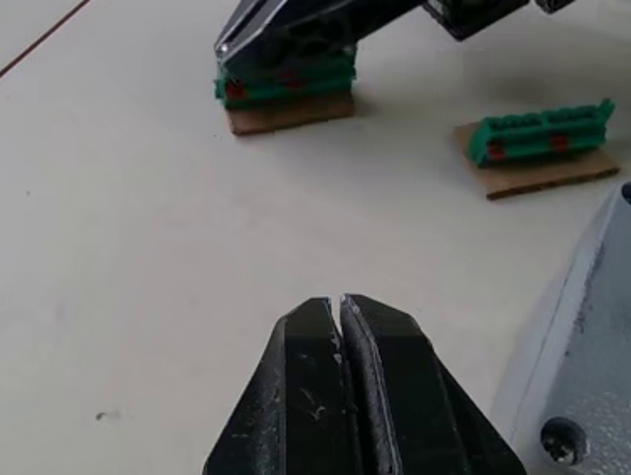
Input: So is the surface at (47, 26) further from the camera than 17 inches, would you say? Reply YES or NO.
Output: NO
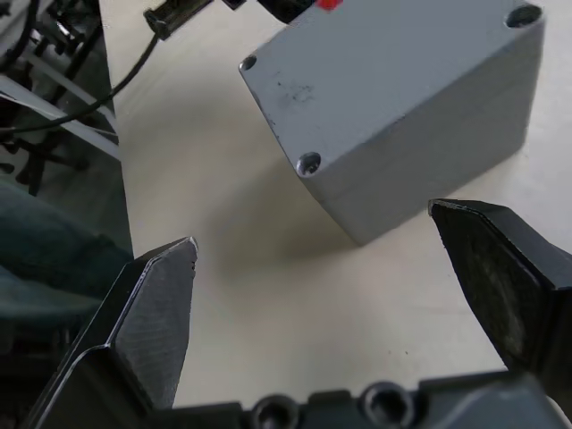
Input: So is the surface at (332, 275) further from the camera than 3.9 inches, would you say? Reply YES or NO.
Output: YES
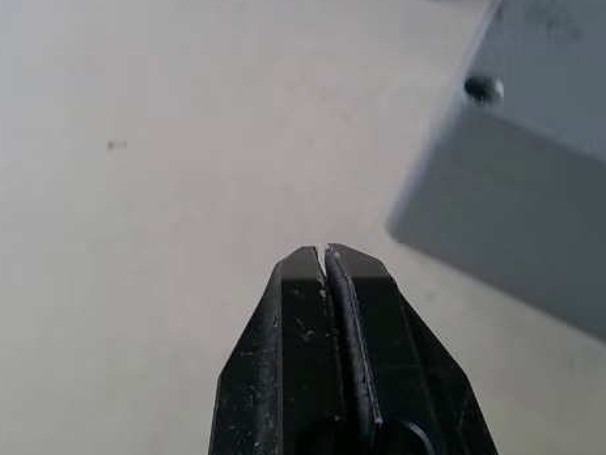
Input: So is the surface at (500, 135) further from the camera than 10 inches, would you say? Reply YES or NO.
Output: NO
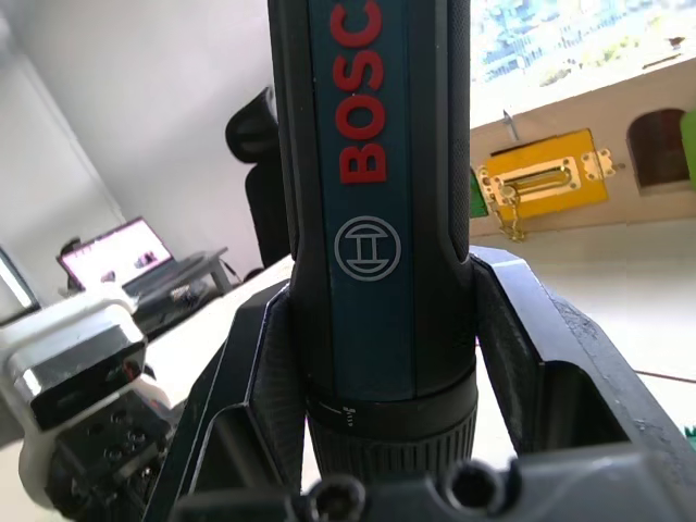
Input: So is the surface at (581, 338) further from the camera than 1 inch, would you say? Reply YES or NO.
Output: YES
